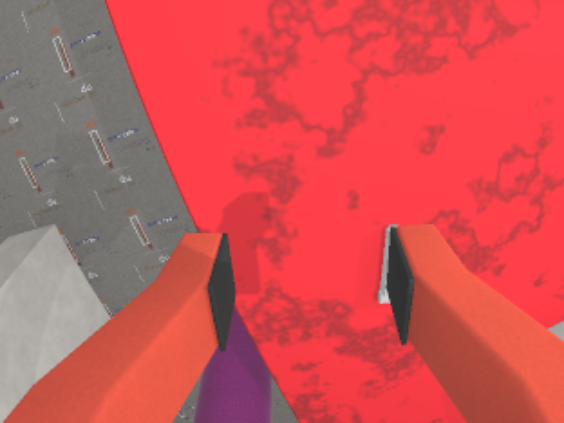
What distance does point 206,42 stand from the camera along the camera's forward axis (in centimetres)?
18.4

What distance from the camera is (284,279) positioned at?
0.243 metres

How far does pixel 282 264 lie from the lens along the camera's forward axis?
0.782 ft

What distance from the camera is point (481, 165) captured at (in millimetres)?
210

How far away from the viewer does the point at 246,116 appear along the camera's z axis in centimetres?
20.0

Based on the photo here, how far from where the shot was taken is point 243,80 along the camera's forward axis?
0.629 feet

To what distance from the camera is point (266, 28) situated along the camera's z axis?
0.592ft
